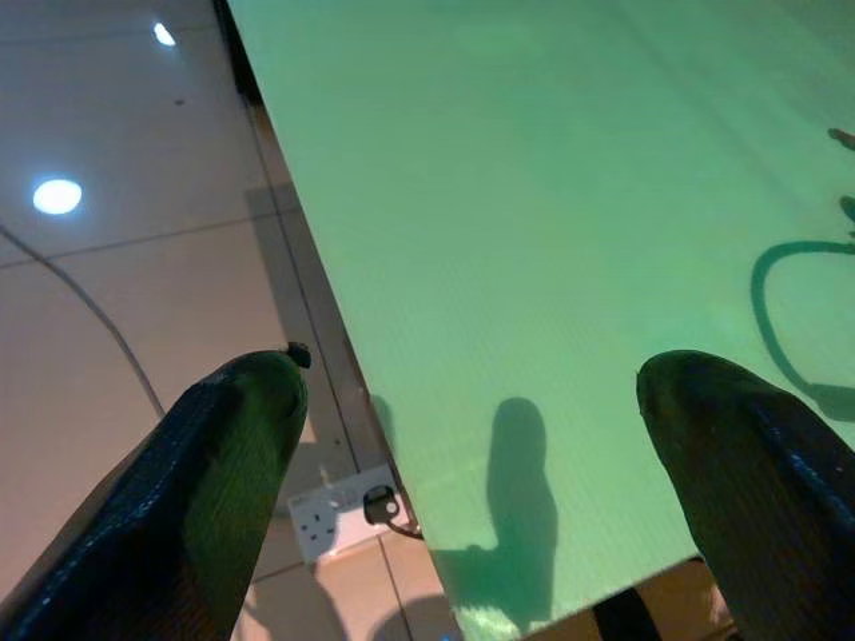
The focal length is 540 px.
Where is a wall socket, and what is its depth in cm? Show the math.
Position in the image: (327, 517)
Edge pixels: (335, 482), (357, 542)
Apparent size = √((357 − 335)² + (542 − 482)²) = 64 px
Physical size ≈ 8.1 cm
Depth = focal length × physical size / apparent size = 540 × 8.1 / 64 = 68.3 cm
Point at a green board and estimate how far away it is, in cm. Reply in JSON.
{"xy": [551, 187], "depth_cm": 23.8}
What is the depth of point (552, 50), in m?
0.298
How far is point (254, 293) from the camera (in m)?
0.832
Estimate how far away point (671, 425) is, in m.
0.090
